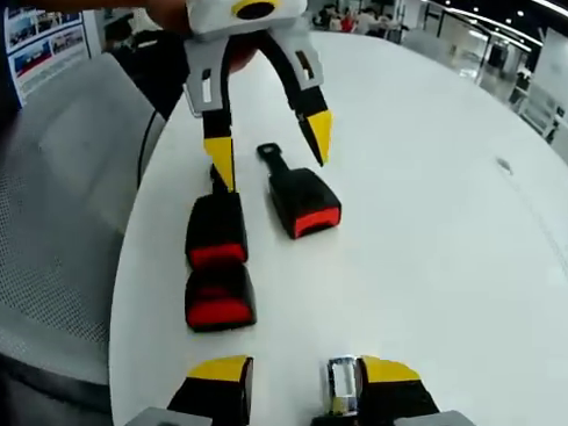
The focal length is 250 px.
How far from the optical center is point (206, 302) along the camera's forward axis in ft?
0.516

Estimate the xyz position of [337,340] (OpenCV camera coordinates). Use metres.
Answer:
(0.040, 0.095, 0.164)

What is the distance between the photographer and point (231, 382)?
74 millimetres

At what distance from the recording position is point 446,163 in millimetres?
316

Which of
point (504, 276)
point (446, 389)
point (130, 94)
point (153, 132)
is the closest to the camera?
point (446, 389)

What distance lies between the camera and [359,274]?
20.1cm

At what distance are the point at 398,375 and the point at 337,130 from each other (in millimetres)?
345

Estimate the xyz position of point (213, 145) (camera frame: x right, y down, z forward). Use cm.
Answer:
(-5.5, -5.3, 18.2)

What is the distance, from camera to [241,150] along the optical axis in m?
0.325

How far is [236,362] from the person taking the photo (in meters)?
0.090

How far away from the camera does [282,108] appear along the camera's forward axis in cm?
41.3

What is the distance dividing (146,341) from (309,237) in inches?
6.85

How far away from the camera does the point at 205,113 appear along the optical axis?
172 millimetres

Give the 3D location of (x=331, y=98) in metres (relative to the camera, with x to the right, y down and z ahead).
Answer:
(0.092, -0.231, 0.448)

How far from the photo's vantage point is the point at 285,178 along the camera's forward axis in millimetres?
244

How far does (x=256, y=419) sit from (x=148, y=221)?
0.735 feet

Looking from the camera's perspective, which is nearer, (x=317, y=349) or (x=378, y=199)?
(x=317, y=349)

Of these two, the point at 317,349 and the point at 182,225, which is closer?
the point at 317,349

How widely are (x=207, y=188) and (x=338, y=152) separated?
174mm

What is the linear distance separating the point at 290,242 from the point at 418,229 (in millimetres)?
136

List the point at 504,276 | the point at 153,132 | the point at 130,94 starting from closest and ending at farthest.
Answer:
the point at 504,276 → the point at 130,94 → the point at 153,132

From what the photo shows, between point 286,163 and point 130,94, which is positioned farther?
point 130,94

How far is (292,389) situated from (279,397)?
1.1 cm
